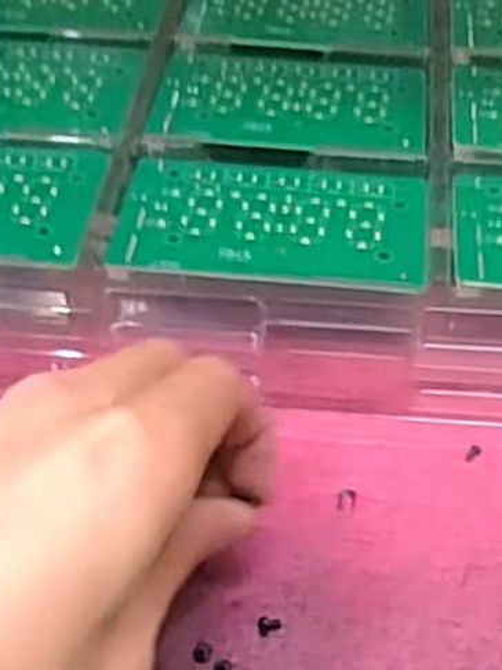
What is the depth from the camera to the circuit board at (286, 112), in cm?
38.4
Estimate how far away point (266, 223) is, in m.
0.34
